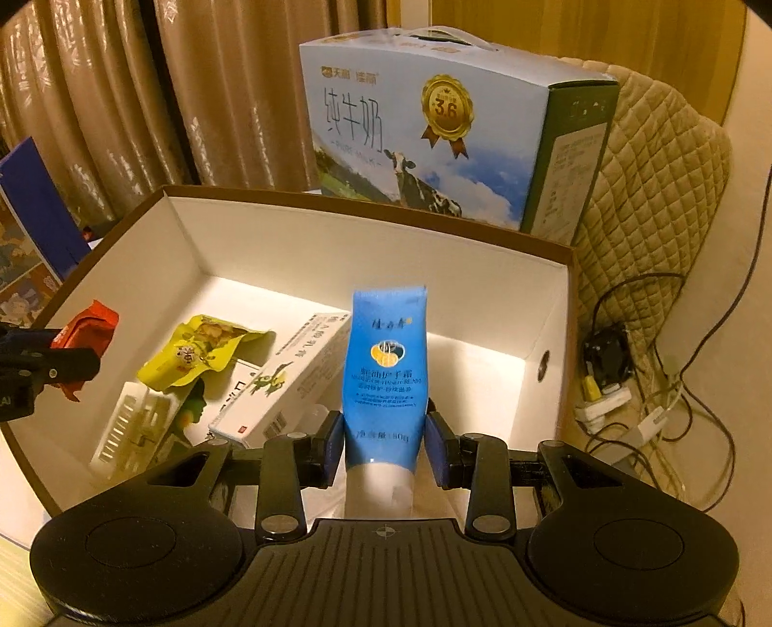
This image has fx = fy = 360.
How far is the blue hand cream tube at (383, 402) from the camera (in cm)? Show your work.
Physical span ≈ 3.5 cm
Edge pixels: (342, 403), (427, 402)
Apparent span = √((427 - 342)² + (403 - 402)²) = 85 px
Depth = focal length · physical span / apparent span = 360 · 3.5 / 85 = 14.8 cm
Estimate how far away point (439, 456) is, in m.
0.10
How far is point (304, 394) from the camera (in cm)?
22.4
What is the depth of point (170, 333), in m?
0.31
